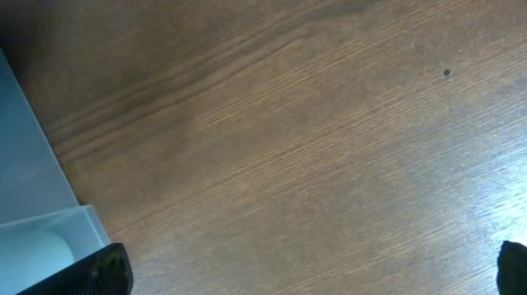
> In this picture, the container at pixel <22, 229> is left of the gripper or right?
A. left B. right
A
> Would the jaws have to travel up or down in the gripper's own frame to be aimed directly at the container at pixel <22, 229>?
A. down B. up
A
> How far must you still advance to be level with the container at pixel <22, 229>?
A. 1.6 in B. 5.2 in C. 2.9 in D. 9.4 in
B
